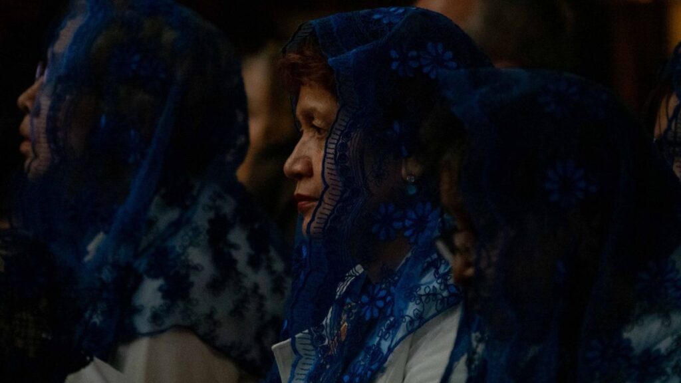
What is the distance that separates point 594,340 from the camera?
3.76 meters

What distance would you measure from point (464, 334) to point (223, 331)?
2.58 meters

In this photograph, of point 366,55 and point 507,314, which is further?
point 366,55

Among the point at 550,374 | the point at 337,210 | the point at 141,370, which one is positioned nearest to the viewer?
the point at 550,374

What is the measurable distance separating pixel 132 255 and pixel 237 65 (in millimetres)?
773

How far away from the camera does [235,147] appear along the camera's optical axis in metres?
6.94

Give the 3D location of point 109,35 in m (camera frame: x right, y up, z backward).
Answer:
(-0.65, 0.44, -6.98)

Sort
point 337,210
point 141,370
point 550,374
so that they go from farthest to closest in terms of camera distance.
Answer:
point 141,370, point 337,210, point 550,374

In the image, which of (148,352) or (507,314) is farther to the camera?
(148,352)

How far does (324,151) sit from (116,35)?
2.08 m

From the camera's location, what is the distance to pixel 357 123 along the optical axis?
4.96 m

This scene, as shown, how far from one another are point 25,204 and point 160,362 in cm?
100

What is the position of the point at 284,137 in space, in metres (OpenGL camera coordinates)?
(-0.20, 0.19, -8.87)

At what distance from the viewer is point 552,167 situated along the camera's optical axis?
378 cm

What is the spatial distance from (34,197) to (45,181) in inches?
4.4

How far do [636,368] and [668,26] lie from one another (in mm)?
3971

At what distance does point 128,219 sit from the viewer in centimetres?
661

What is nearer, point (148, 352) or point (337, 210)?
point (337, 210)

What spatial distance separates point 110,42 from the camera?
6.96 m

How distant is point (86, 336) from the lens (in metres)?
6.31

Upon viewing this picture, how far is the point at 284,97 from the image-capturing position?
906 cm

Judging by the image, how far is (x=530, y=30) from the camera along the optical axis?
7094 millimetres

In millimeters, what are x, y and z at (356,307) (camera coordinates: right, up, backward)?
(33, -236, -5027)
